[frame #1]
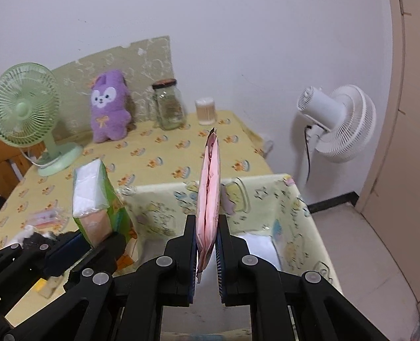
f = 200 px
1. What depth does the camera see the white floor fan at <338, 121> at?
21.9 inches
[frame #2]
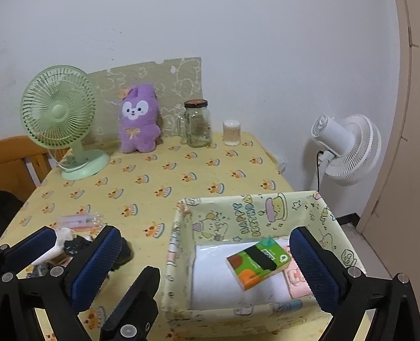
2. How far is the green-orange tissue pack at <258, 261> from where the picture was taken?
9.4 inches
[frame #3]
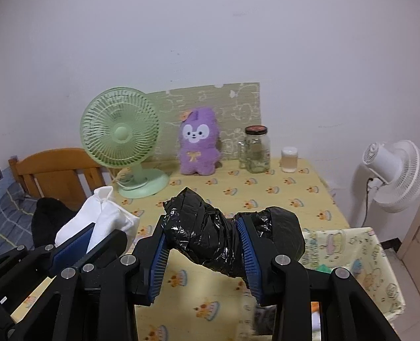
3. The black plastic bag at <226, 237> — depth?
4.2 inches
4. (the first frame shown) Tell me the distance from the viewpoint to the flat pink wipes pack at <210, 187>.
4.2 inches
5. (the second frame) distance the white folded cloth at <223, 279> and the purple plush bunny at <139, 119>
20.2 inches
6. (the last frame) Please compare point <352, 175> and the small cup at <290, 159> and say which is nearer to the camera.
the small cup at <290, 159>
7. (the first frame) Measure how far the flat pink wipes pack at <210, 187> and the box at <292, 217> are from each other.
4.6 inches
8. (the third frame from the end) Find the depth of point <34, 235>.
8.4 inches
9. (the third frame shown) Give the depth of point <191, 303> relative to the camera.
10.7 inches
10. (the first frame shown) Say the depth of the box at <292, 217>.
7.2 inches
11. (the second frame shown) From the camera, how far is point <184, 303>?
7.2 inches
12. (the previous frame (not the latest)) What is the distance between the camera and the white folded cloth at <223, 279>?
9.8 inches
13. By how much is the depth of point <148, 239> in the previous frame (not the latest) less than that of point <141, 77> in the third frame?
13.1 inches
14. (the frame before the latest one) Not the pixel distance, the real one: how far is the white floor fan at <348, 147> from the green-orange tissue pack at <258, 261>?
24.1 inches
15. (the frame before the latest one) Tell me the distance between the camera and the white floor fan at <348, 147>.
24.1 inches
